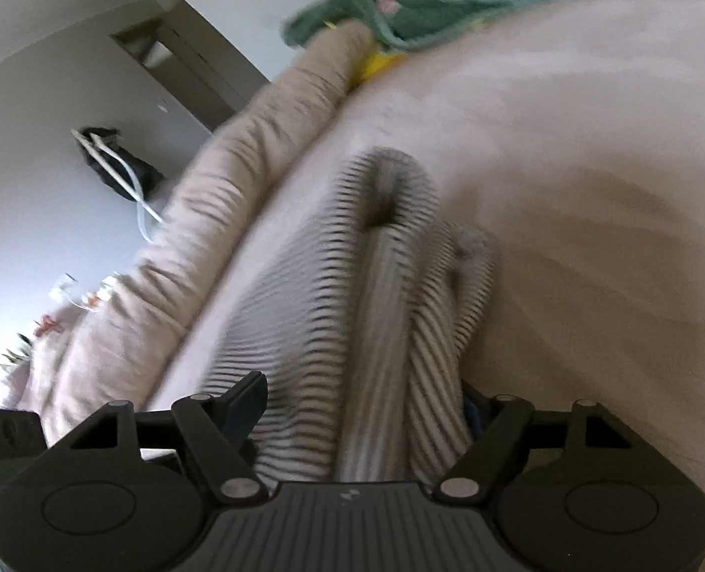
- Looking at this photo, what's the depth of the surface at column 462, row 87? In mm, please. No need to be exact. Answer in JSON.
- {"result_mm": 446}
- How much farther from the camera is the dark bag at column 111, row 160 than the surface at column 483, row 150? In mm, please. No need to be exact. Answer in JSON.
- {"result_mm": 1824}
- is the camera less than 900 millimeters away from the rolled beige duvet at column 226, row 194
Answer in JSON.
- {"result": true}
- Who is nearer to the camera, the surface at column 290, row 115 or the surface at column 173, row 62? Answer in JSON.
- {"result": "surface at column 290, row 115"}
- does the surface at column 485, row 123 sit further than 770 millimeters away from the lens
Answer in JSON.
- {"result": false}
